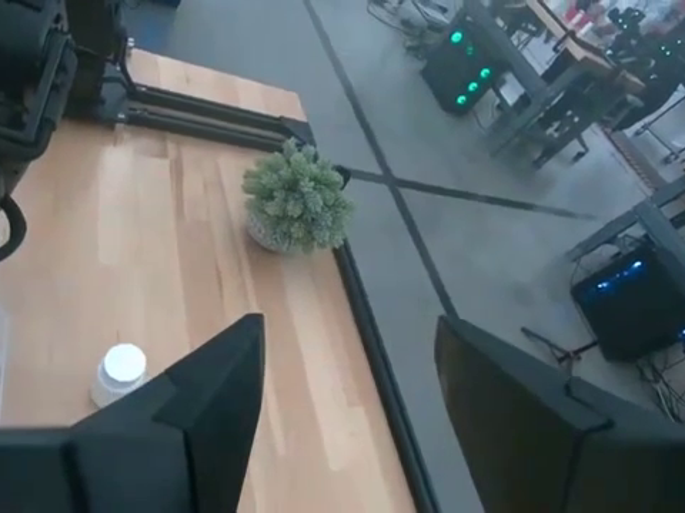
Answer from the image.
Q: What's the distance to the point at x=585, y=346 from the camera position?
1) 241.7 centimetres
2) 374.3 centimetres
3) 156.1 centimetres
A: 1
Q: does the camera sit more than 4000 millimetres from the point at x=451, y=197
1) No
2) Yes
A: 1
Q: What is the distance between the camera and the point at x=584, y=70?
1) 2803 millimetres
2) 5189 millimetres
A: 1
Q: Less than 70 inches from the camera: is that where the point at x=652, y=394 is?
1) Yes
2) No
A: 2
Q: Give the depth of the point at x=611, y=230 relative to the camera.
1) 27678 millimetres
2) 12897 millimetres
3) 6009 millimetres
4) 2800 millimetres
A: 4
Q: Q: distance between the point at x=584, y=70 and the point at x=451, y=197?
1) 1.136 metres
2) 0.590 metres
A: 1
